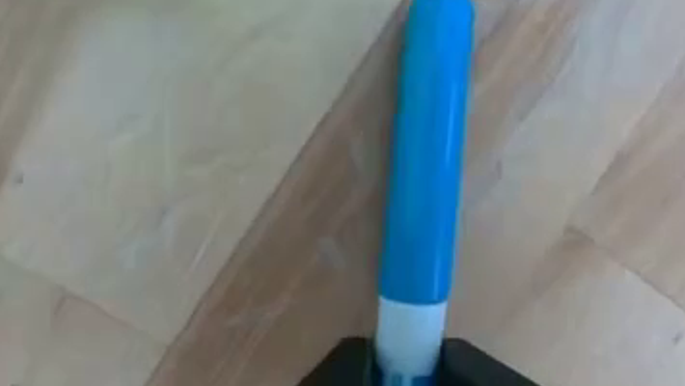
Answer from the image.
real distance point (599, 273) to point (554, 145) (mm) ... 26
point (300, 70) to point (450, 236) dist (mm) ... 35
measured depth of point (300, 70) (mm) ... 99
